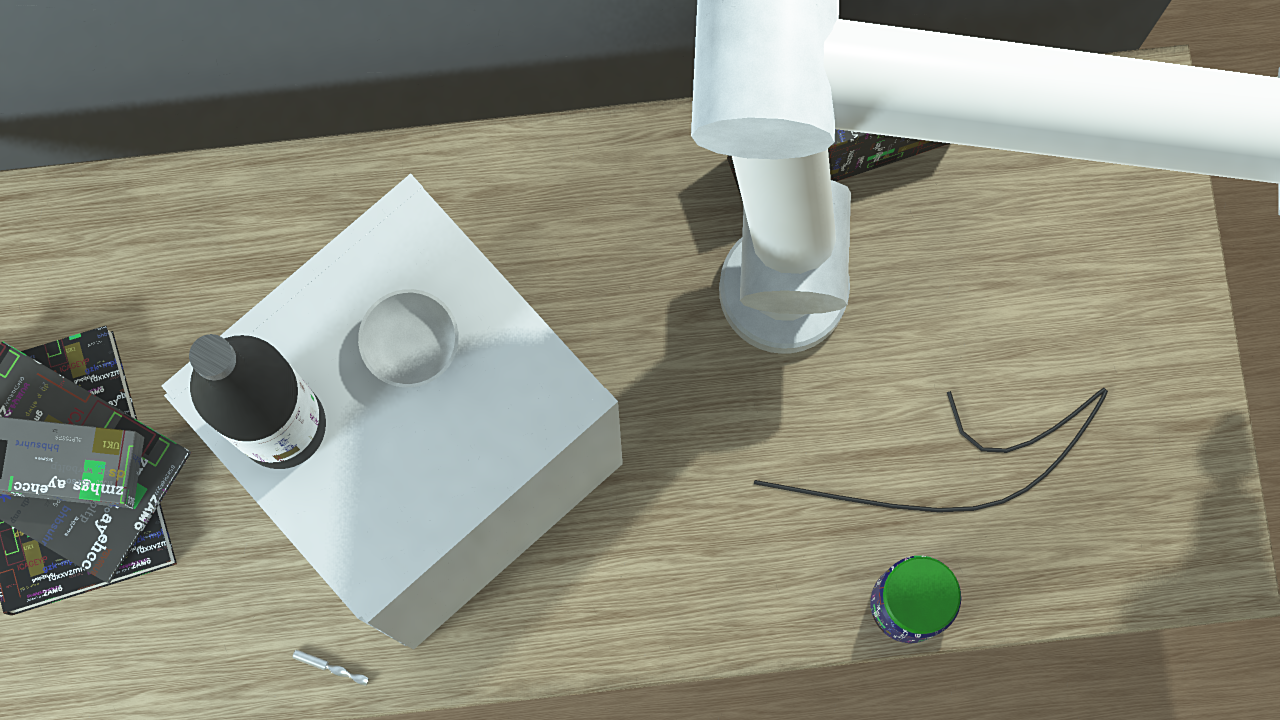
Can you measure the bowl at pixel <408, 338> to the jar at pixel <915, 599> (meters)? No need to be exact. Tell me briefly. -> Just about 0.6 metres.
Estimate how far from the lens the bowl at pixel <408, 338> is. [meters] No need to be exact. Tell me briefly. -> Roughly 1.8 metres.
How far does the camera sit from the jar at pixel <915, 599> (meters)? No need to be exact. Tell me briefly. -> Around 2.1 metres.
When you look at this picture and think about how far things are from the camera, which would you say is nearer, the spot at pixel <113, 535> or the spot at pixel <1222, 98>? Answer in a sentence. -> I'd say the spot at pixel <1222, 98>.
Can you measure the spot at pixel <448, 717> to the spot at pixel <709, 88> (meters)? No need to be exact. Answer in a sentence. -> I'd say 1.5 metres.
